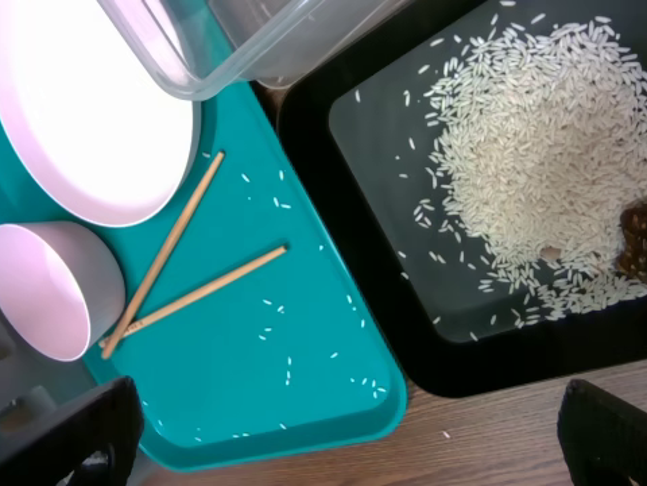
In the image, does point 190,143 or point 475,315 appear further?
point 190,143

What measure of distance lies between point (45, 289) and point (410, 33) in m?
0.37

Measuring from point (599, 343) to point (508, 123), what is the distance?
0.13m

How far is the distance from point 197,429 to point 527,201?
34.6 centimetres

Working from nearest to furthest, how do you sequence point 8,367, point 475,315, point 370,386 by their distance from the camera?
1. point 475,315
2. point 370,386
3. point 8,367

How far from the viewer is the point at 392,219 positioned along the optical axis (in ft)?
0.84

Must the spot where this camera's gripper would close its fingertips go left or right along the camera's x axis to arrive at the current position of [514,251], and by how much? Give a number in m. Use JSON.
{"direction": "right", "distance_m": 0.098}

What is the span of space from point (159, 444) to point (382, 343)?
285mm

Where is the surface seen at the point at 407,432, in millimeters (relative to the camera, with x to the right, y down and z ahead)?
(61, 135, 309)

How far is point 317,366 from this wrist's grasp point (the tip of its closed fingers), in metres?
0.23

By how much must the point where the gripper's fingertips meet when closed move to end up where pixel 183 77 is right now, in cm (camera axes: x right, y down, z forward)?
(-6.0, -9.9, 7.9)

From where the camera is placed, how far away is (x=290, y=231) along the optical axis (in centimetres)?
29.0

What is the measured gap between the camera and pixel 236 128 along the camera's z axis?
0.28 metres

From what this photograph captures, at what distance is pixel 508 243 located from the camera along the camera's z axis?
232 mm

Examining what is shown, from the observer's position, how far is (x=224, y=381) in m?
0.37

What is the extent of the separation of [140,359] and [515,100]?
1.215 ft

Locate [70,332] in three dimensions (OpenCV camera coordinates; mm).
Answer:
(-220, 78, 392)

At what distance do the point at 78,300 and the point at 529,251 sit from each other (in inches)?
14.69

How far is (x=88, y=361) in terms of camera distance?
0.42 metres

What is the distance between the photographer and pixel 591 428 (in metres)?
0.08

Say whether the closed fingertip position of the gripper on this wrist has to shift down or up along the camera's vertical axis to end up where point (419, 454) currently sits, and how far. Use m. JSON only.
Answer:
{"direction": "down", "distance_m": 0.118}

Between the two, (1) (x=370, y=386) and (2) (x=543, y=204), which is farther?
(1) (x=370, y=386)

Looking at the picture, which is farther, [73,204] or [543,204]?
[73,204]

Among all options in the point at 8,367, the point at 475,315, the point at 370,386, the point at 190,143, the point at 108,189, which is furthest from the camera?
the point at 8,367

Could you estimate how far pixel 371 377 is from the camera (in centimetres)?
30.2

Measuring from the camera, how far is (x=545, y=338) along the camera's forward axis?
0.24m

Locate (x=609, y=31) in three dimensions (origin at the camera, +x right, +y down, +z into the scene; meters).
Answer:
(0.125, -0.092, 0.182)
